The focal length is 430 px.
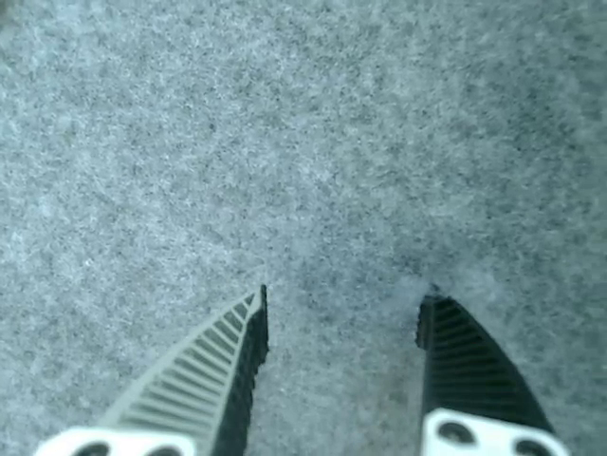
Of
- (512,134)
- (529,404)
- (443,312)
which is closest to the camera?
(529,404)

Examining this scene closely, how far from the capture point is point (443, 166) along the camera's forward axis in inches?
5.56

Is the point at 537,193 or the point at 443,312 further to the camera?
the point at 537,193

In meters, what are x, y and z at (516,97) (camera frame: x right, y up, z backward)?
(0.068, 0.042, -0.136)

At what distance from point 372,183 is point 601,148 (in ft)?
0.24

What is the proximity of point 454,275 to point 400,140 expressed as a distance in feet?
0.16

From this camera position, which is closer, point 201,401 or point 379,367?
point 201,401

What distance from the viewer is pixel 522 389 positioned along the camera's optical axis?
3.35 inches

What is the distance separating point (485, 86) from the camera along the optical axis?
0.14 m

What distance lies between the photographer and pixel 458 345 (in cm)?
10.1

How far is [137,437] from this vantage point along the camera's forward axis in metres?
0.07

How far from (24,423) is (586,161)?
0.729 feet

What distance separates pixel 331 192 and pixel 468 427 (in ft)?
0.28

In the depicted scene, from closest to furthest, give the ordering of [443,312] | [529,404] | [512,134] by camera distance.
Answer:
1. [529,404]
2. [443,312]
3. [512,134]

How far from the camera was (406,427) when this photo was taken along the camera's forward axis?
0.15m

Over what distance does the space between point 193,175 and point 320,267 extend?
0.05 meters

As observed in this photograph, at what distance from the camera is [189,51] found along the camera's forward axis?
0.14 m

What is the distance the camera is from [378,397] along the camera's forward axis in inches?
6.05

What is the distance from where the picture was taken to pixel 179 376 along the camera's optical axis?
89mm

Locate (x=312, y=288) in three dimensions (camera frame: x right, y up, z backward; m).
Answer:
(0.004, -0.021, -0.149)

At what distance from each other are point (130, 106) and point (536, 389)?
0.17 meters

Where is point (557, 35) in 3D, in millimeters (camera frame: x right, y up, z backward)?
(79, 60, -133)

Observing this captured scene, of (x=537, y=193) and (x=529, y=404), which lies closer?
(x=529, y=404)
